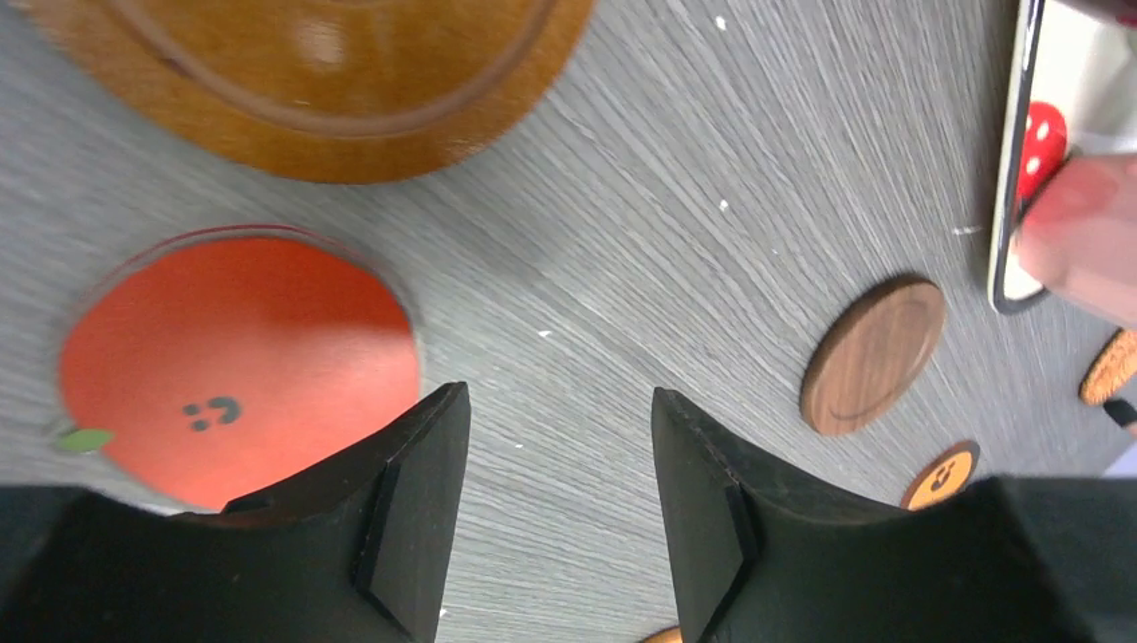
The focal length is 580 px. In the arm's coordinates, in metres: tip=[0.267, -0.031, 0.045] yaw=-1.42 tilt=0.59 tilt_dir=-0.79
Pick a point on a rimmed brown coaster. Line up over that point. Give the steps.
Rimmed brown coaster: at (878, 344)
Going straight down, the gripper lands at: (503, 332)
Error right in the picture ≈ 0.186 m
Error up in the picture ≈ -0.057 m
Picture right, in the arm's axes = (cos(yaw), sin(yaw)) = (cos(-1.42), sin(-1.42)) = (0.150, -0.989)
Picture up, in the arm's axes = (-sin(yaw), cos(yaw)) = (0.989, 0.150)
Move = error right × picture right + error up × picture up = 0.186 × (0.150, -0.989) + (-0.057) × (0.989, 0.150) = (-0.028, -0.193) m
Target = tip + move = (0.267, -0.031) + (-0.028, -0.193) = (0.239, -0.224) m
Length of the move = √((-0.028)² + (-0.193)²) = 0.195 m
Already lined up (within 0.02 m)? 0.195 ≥ 0.02, so no
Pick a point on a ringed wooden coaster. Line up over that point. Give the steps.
Ringed wooden coaster: at (361, 90)
Going straight down, the gripper lands at: (503, 332)
Error right in the picture ≈ -0.031 m
Error up in the picture ≈ 0.073 m
Picture right, in the arm's axes = (cos(yaw), sin(yaw)) = (cos(-1.42), sin(-1.42)) = (0.150, -0.989)
Picture up, in the arm's axes = (-sin(yaw), cos(yaw)) = (0.989, 0.150)
Move = error right × picture right + error up × picture up = -0.031 × (0.150, -0.989) + 0.073 × (0.989, 0.150) = (0.068, 0.042) m
Target = tip + move = (0.267, -0.031) + (0.068, 0.042) = (0.335, 0.011) m
Length of the move = √(0.068² + 0.042²) = 0.080 m
Already lined up (within 0.02 m)? 0.080 ≥ 0.02, so no
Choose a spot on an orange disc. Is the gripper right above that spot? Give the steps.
Orange disc: at (239, 361)
Going straight down, the gripper lands at: (503, 332)
Error right in the picture ≈ -0.069 m
Error up in the picture ≈ 0.012 m (as if seen from straight overhead; perspective puts the point's pixel below the landing spot)
Picture right, in the arm's axes = (cos(yaw), sin(yaw)) = (cos(-1.42), sin(-1.42)) = (0.150, -0.989)
Picture up, in the arm's axes = (-sin(yaw), cos(yaw)) = (0.989, 0.150)
Move = error right × picture right + error up × picture up = -0.069 × (0.150, -0.989) + 0.012 × (0.989, 0.150) = (0.002, 0.070) m
Target = tip + move = (0.267, -0.031) + (0.002, 0.070) = (0.269, 0.039) m
Length of the move = √(0.002² + 0.070²) = 0.070 m
Lined up (within 0.02 m)? 0.070 ≥ 0.02, so no
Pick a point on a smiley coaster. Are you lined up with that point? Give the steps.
Smiley coaster: at (945, 476)
Going straight down, the gripper lands at: (503, 332)
Error right in the picture ≈ 0.343 m
Error up in the picture ≈ -0.225 m
Picture right, in the arm's axes = (cos(yaw), sin(yaw)) = (cos(-1.42), sin(-1.42)) = (0.150, -0.989)
Picture up, in the arm's axes = (-sin(yaw), cos(yaw)) = (0.989, 0.150)
Move = error right × picture right + error up × picture up = 0.343 × (0.150, -0.989) + (-0.225) × (0.989, 0.150) = (-0.171, -0.373) m
Target = tip + move = (0.267, -0.031) + (-0.171, -0.373) = (0.096, -0.404) m
Length of the move = √((-0.171)² + (-0.373)²) = 0.410 m
Lined up (within 0.02 m)? 0.410 ≥ 0.02, so no
